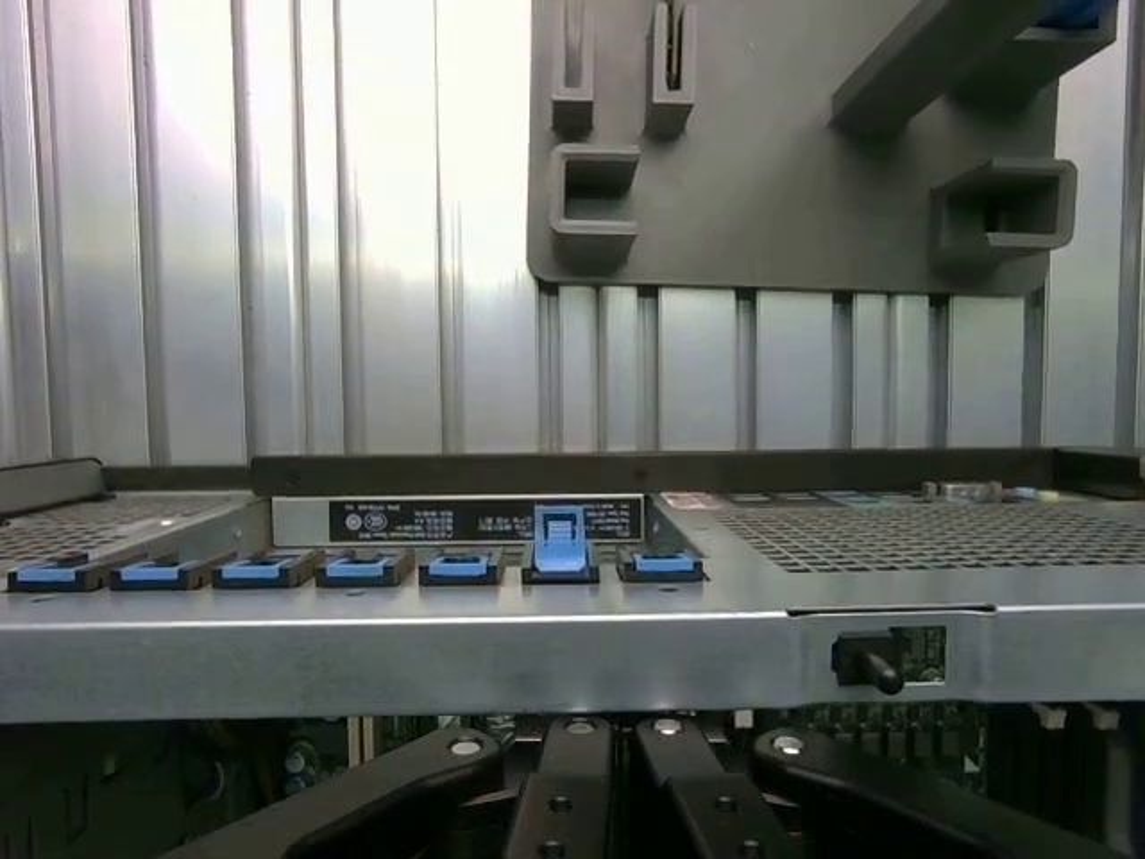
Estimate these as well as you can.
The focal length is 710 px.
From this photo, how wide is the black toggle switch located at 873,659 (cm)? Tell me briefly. Best guess: 1.2 centimeters.
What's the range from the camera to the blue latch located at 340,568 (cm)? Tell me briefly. 14.0 centimeters from the camera.
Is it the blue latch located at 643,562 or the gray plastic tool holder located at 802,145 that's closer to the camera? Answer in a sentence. That would be the blue latch.
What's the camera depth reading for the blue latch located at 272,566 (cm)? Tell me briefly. Somewhere near 14.1 centimeters.
